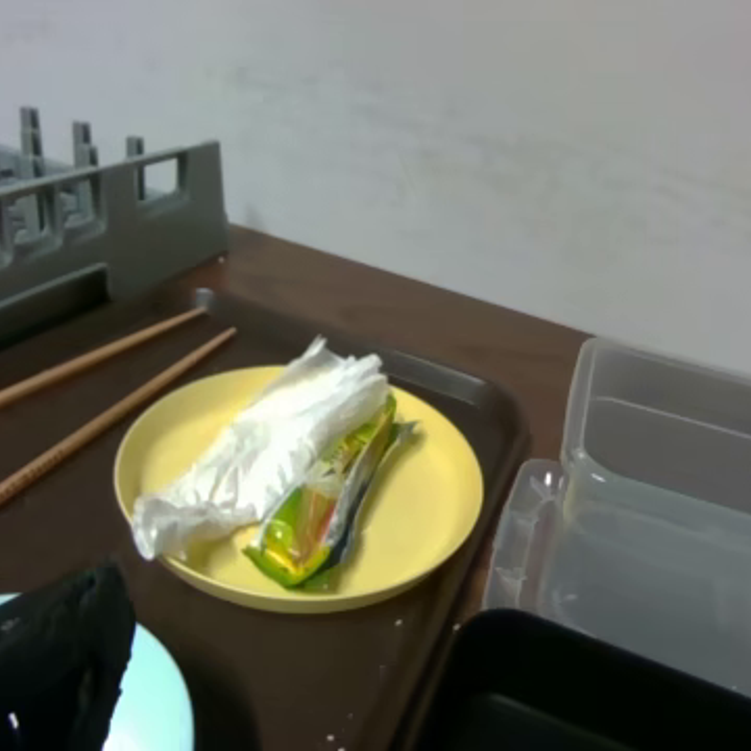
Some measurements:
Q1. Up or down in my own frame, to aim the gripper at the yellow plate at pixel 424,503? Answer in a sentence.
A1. In the tool frame, pointing straight at the yellow plate at pixel 424,503 requires the gripper to move down.

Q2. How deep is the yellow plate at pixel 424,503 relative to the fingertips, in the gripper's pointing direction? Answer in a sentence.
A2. The fingertips would draw even with the yellow plate at pixel 424,503 after a forward move of 22.7 cm.

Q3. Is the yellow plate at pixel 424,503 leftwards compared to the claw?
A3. Yes

